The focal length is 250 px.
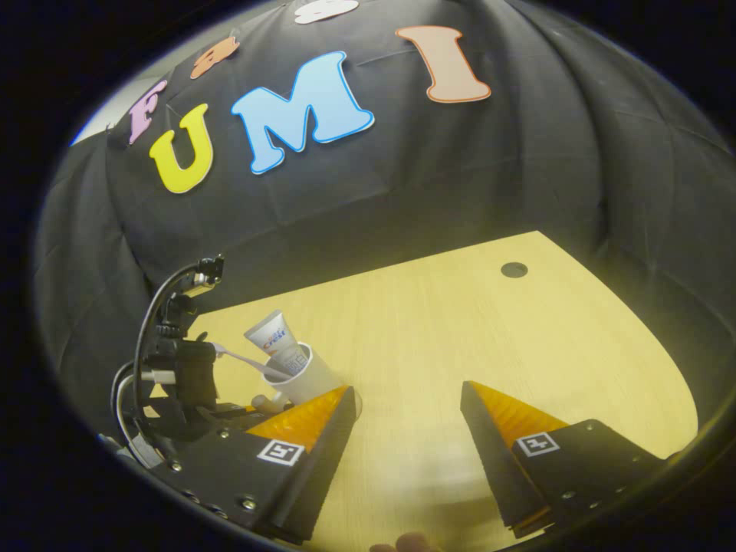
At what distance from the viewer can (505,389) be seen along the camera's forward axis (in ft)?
0.764

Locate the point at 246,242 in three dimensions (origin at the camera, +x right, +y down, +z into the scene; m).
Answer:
(-0.370, -0.115, 0.674)

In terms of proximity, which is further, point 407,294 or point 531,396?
point 407,294

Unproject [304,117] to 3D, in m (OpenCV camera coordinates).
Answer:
(-0.165, -0.422, 0.454)

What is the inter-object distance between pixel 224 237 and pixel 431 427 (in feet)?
2.510

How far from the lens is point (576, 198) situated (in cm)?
43.0

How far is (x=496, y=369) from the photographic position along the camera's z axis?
26.3 centimetres

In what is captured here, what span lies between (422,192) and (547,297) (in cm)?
36.1

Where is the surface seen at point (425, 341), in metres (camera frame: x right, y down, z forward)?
(0.086, 0.114, 0.356)

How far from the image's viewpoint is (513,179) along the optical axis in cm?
45.8

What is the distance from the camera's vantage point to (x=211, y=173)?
22.46 inches

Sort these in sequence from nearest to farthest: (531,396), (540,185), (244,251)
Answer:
(531,396)
(540,185)
(244,251)

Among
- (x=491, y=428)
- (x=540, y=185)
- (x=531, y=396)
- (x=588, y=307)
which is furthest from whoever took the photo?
(x=540, y=185)

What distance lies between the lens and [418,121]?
41.9 centimetres

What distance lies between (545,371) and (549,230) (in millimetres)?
463

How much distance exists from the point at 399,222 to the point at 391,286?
0.174 meters

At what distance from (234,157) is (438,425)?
0.802 meters

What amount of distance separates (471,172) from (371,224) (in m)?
0.274

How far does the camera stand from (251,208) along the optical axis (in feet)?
2.028

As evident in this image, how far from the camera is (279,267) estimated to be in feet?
2.313

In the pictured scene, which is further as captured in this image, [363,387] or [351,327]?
[351,327]

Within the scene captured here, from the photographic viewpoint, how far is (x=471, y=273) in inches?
18.35

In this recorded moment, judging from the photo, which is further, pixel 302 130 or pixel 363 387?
pixel 302 130
